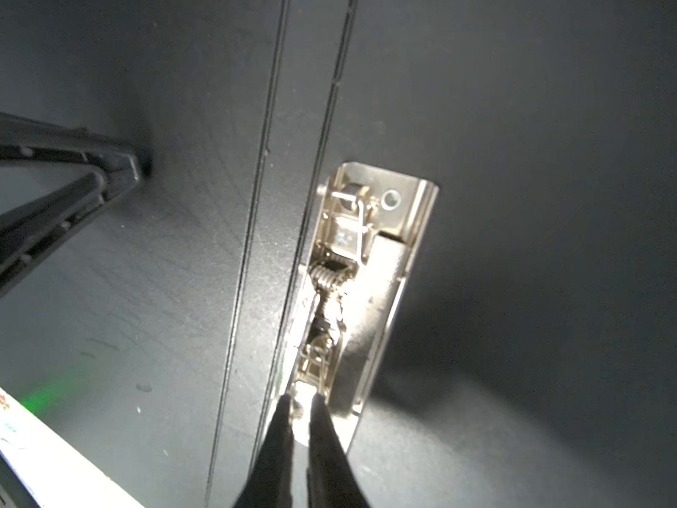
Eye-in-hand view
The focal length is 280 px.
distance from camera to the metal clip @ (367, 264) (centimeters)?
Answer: 8.8
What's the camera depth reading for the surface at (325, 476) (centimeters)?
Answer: 6.4
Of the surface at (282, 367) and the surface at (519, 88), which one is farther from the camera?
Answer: surface at (282, 367)
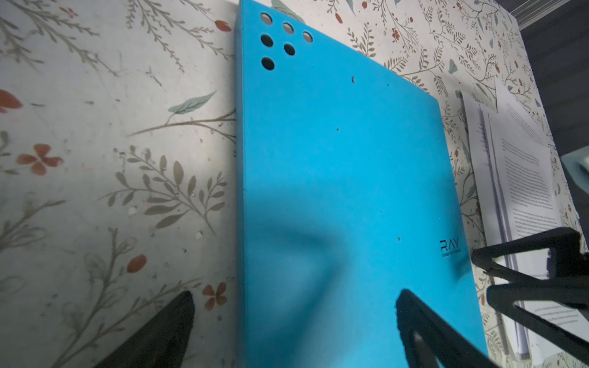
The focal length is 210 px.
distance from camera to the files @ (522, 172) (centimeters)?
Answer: 32.8
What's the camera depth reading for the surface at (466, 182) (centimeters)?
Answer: 24.5
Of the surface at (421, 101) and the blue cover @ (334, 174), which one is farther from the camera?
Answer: surface at (421, 101)
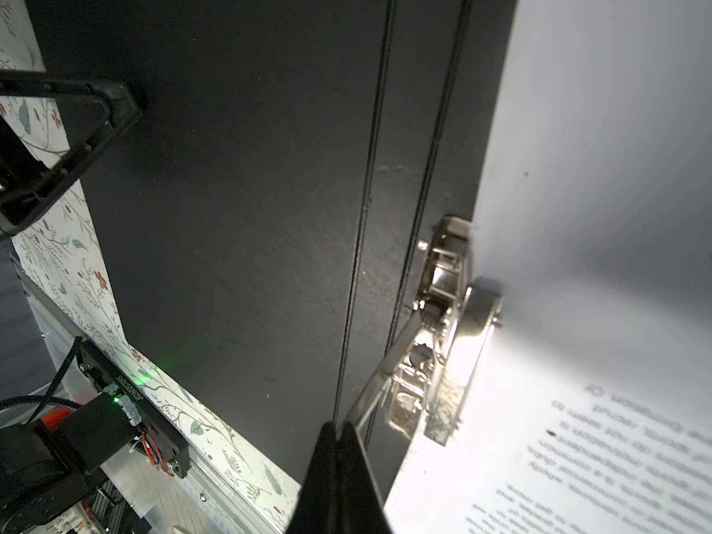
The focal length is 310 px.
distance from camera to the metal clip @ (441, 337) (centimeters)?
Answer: 11.2
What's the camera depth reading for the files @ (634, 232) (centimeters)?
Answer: 7.9
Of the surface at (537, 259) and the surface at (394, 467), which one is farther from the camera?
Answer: surface at (394, 467)
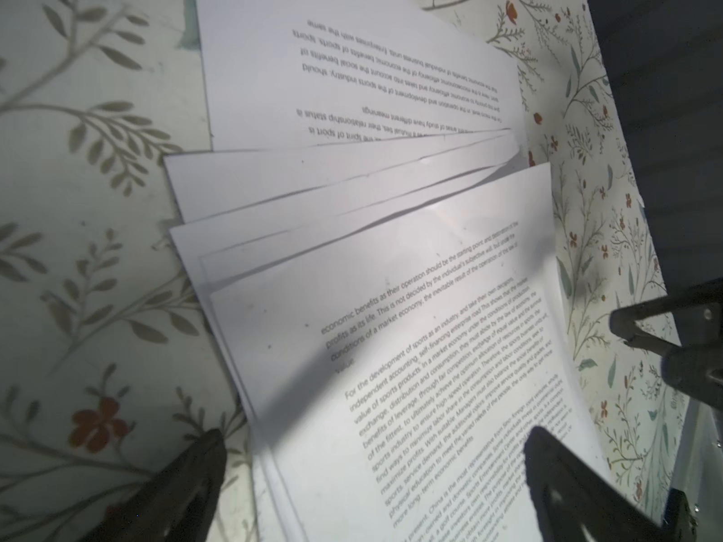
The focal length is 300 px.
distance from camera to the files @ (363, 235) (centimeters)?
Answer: 13.8
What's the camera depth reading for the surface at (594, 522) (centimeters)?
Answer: 6.3
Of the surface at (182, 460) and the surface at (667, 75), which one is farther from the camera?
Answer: surface at (667, 75)
